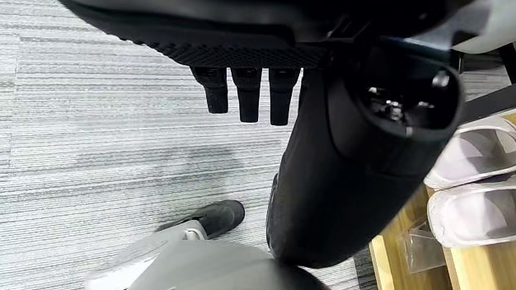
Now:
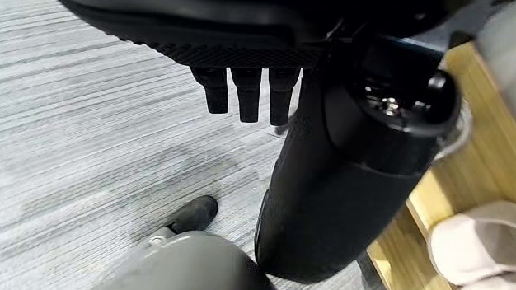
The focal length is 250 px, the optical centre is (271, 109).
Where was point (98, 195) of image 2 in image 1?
[143, 167]
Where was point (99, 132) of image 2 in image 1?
[162, 110]
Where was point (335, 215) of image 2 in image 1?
on the gripper
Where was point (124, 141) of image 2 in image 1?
[180, 125]
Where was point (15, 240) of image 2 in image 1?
[59, 184]
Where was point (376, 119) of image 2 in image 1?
on the gripper
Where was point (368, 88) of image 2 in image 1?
on the gripper
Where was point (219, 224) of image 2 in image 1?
[239, 233]
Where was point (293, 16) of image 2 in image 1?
on the gripper
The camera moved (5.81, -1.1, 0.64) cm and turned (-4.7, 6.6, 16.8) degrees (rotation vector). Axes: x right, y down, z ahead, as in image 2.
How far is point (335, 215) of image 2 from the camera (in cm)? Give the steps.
Match in image 1: it moves with the camera, so can't triangulate
Estimated depth ≈ 6.5 cm
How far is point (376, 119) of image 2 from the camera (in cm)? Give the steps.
Match in image 1: it moves with the camera, so can't triangulate
Estimated depth ≈ 4.9 cm
